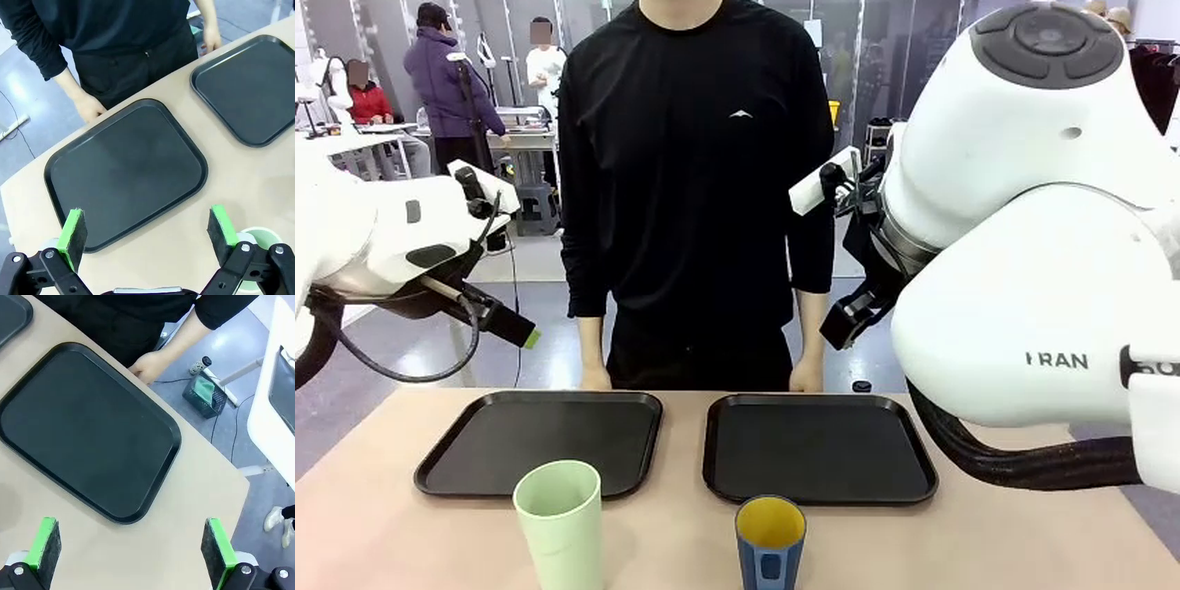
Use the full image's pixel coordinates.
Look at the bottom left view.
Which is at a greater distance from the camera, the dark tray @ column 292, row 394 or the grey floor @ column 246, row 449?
That would be the grey floor.
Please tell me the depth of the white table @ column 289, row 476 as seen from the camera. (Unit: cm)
I'd say 82.1 cm.
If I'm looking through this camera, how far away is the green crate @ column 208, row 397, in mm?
Maybe 1845 mm.
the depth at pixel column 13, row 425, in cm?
That's 41.2 cm.
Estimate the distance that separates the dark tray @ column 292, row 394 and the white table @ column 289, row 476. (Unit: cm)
About 35.9 cm apart.
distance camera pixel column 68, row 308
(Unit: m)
Roughly 0.542 m.
